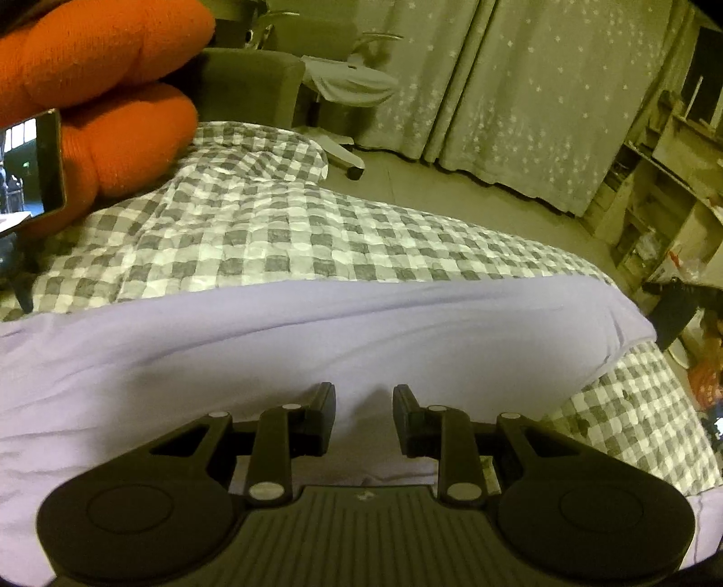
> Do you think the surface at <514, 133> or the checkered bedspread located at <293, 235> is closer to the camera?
The checkered bedspread located at <293, 235>.
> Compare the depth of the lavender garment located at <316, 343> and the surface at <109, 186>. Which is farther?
The surface at <109, 186>.
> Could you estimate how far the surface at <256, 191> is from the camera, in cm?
33.3 centimetres.
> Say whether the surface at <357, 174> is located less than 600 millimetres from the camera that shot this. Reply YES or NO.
NO.
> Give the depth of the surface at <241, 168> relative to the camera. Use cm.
38.1 centimetres.
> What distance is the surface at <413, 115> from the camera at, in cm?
156.3 centimetres.
